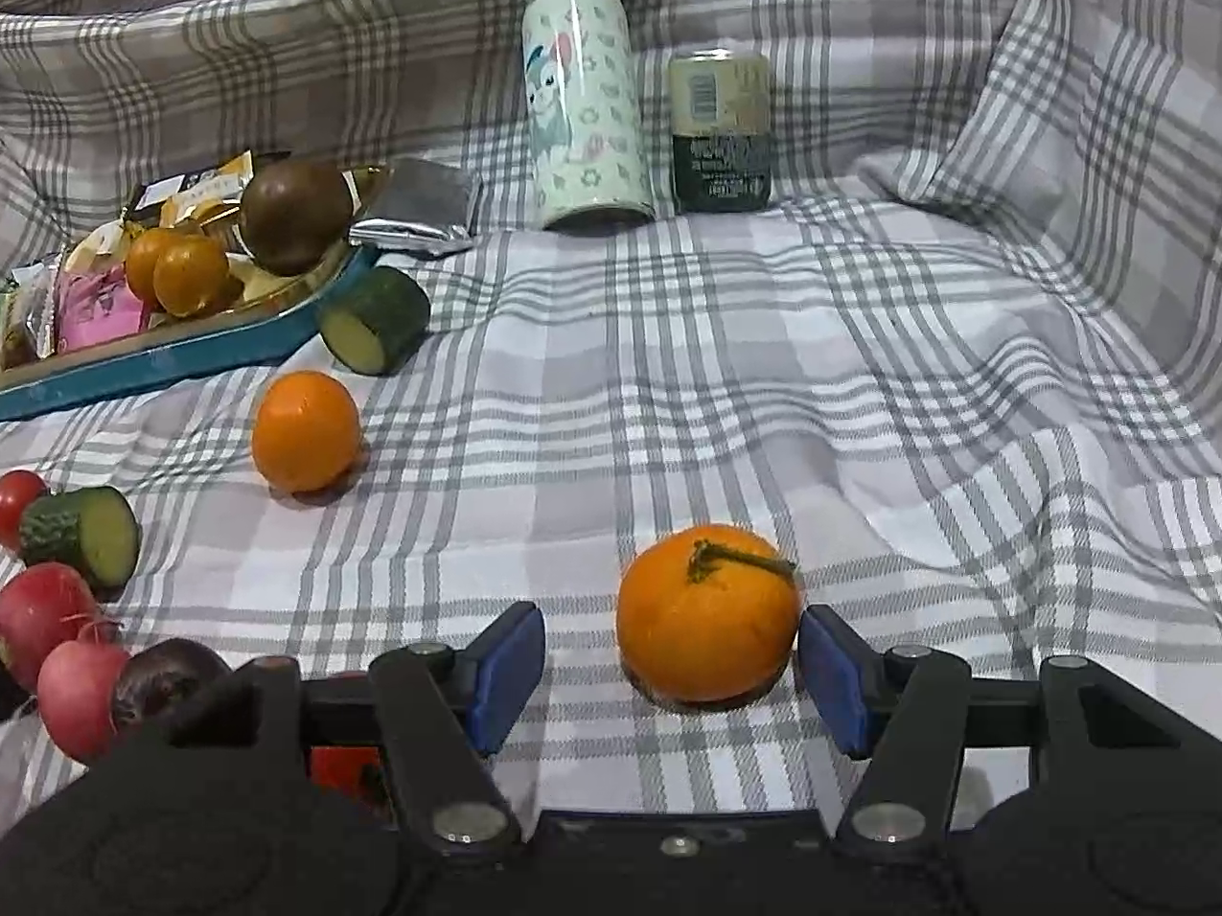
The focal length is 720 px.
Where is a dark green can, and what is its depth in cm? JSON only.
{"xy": [721, 131], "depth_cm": 36.5}
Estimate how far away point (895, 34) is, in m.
0.347
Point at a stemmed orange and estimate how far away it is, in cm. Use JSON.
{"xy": [706, 612], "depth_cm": 15.2}
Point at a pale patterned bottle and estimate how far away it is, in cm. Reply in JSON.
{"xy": [585, 103], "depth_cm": 35.1}
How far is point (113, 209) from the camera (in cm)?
40.0
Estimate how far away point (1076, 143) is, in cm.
29.5
